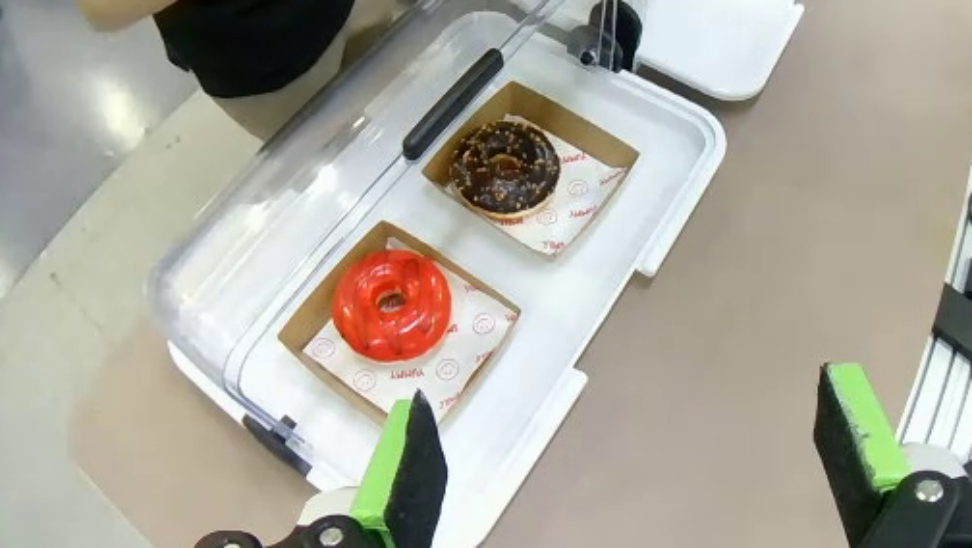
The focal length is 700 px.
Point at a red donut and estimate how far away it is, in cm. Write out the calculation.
Pixel: (392, 298)
Edge pixels: (334, 306), (450, 306)
Span in the image = 450 − 334 = 116 px
Real span ≈ 8.9 cm
Depth = focal length × real span / span in the image = 700 × 8.9 / 116 = 53.7 cm
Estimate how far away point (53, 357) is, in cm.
122.5
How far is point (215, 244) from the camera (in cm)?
53.3
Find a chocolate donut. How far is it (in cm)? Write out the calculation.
Pixel: (502, 166)
Edge pixels: (470, 204), (541, 133)
Span in the image = √((541 − 470)² + (204 − 133)²) = 100 px
Real span ≈ 9.0 cm
Depth = focal length × real span / span in the image = 700 × 9.0 / 100 = 63.0 cm
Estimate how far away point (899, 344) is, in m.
0.56
